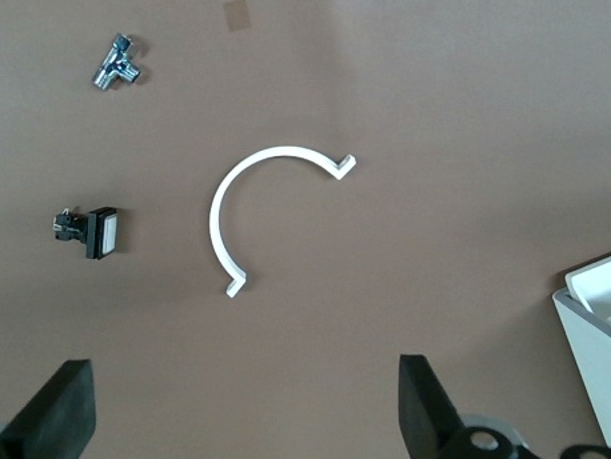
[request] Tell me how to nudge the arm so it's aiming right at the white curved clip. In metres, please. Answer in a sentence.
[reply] It needs 0.007 m right and 0.049 m up.
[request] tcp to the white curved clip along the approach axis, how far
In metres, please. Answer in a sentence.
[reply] It's 0.393 m.
